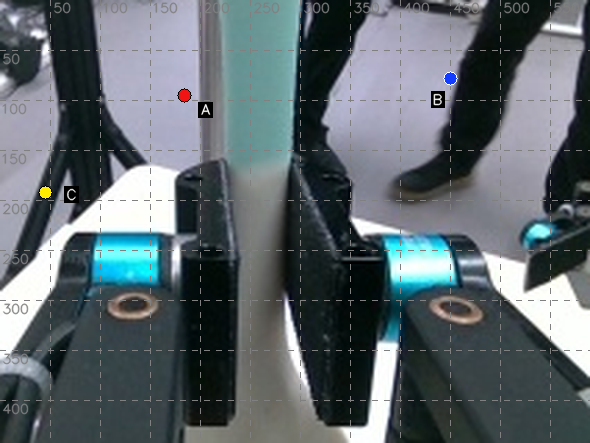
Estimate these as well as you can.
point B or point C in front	Point C.
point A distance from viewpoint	2.20 metres.
